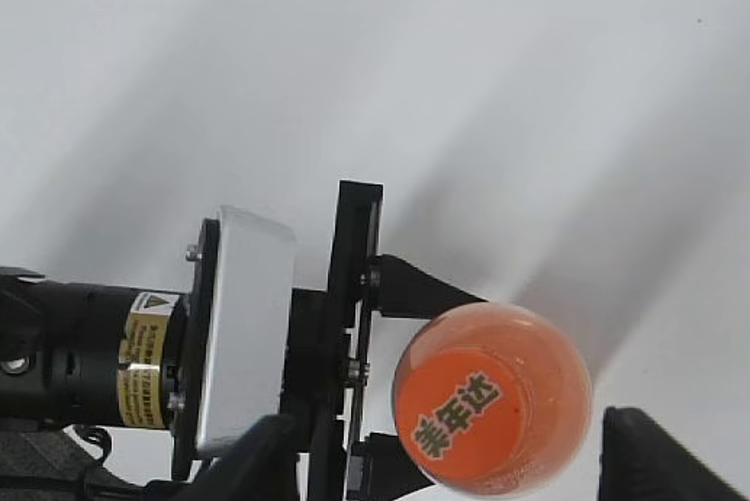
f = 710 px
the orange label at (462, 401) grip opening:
0.030 m
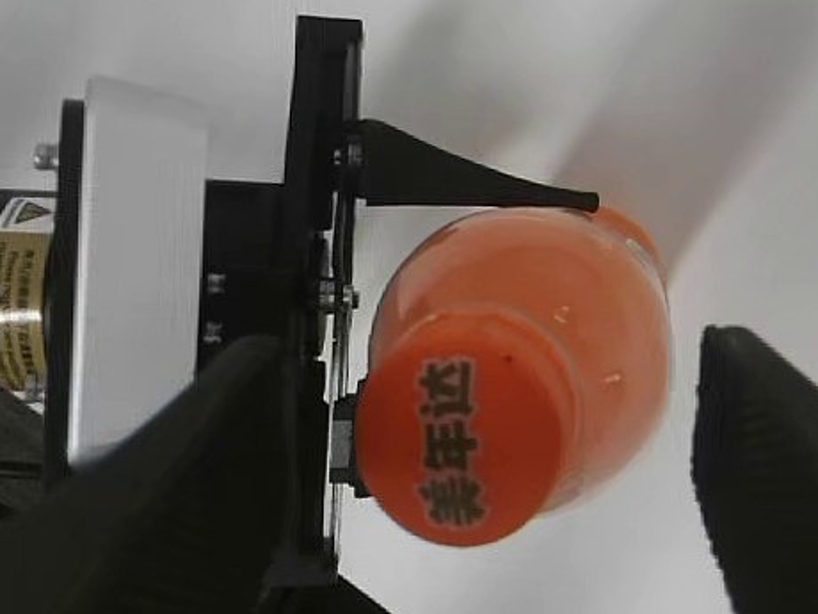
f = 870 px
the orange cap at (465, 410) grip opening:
0.030 m
